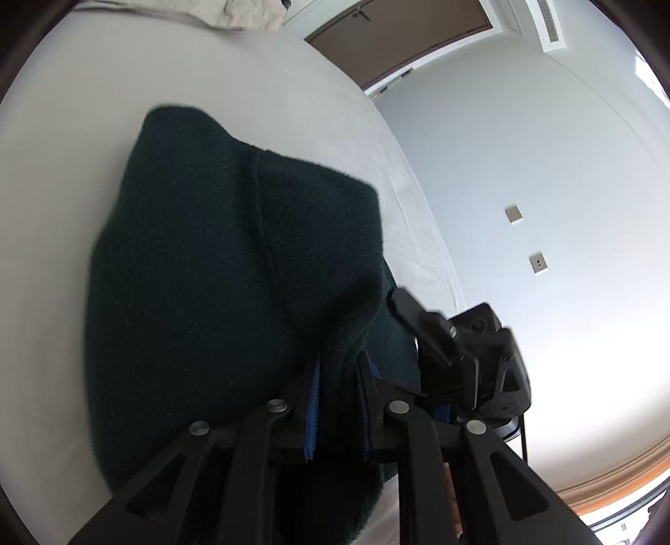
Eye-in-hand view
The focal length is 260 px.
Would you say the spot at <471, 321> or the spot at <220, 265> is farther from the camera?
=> spot at <471, 321>
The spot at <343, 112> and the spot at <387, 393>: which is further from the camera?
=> spot at <343, 112>
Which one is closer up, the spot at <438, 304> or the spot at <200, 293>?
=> spot at <200, 293>
